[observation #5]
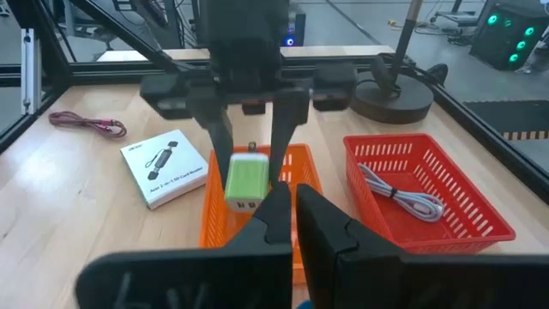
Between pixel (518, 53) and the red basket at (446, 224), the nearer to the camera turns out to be the red basket at (446, 224).
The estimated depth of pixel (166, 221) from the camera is 311 millimetres.
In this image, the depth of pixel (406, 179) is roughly 366 millimetres.
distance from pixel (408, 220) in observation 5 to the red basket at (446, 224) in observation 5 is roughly 39 millimetres
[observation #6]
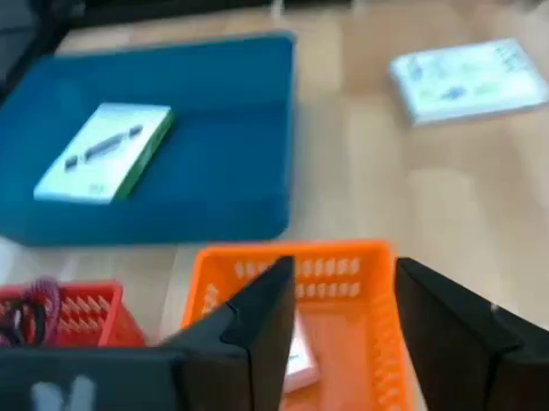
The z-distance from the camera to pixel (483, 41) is 382 millimetres.
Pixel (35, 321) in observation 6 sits 218 millimetres from the camera.
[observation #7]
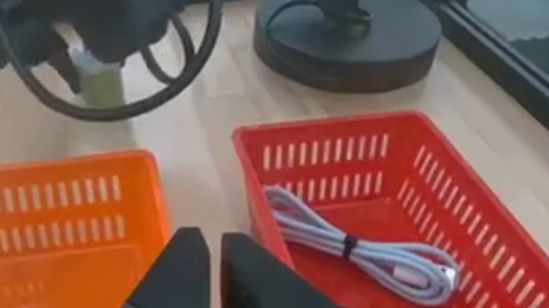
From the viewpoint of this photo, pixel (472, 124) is 461 millimetres away.
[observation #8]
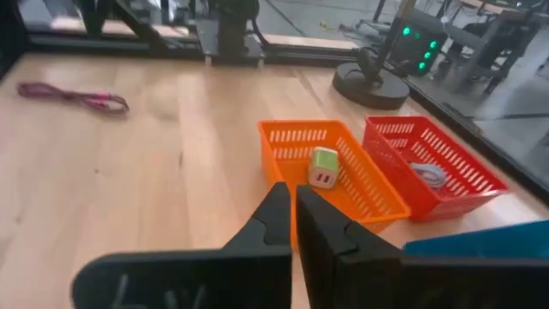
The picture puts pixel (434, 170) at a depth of 372 millimetres.
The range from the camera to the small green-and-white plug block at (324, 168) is 324 millimetres.
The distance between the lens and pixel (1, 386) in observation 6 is 39 millimetres.
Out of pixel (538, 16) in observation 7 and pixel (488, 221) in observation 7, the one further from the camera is pixel (538, 16) in observation 7.
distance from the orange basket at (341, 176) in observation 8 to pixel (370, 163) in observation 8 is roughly 48 millimetres
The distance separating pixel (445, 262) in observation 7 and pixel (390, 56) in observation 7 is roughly 201 millimetres.
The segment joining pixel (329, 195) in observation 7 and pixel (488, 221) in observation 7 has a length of 93 millimetres.
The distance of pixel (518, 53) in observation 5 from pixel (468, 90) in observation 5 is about 859 millimetres.
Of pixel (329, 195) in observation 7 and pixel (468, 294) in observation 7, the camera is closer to pixel (468, 294) in observation 7.
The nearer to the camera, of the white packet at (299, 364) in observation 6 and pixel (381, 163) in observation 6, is the white packet at (299, 364) in observation 6.
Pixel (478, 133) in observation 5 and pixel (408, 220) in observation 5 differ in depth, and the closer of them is pixel (408, 220) in observation 5.
